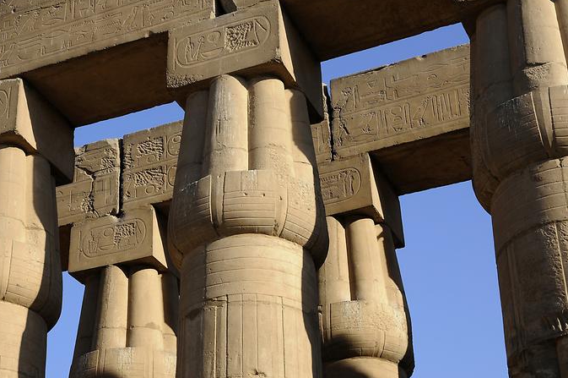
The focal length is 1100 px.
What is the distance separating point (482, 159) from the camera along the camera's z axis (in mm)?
9476

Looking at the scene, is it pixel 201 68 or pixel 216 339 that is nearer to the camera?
pixel 216 339

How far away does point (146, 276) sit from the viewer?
1499cm

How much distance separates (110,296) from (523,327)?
7655 mm

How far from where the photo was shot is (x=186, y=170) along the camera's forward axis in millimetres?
10621

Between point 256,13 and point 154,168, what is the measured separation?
4.95 m

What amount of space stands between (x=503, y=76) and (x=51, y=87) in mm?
5432

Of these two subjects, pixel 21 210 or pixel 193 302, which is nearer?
pixel 193 302

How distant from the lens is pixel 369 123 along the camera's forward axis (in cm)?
1455

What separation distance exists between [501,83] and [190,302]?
335cm

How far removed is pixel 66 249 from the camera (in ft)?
53.3

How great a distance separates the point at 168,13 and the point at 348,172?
12.0 feet

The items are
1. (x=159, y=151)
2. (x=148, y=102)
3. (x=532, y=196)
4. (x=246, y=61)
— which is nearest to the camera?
(x=532, y=196)

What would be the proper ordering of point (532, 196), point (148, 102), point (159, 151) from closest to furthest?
point (532, 196) → point (148, 102) → point (159, 151)

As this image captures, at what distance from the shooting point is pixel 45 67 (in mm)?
12253

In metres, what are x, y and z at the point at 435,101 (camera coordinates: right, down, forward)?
(1.95, -1.13, 14.24)

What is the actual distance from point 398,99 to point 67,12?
4.59m

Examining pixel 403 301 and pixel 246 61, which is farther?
pixel 403 301

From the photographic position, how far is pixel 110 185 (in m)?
15.8

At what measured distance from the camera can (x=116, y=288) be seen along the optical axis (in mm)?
14867

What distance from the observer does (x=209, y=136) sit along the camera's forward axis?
10.6m

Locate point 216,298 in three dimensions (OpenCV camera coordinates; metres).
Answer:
(-0.58, 0.94, 9.46)

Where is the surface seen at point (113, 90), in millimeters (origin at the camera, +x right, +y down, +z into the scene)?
(-1984, -1150, 12686)
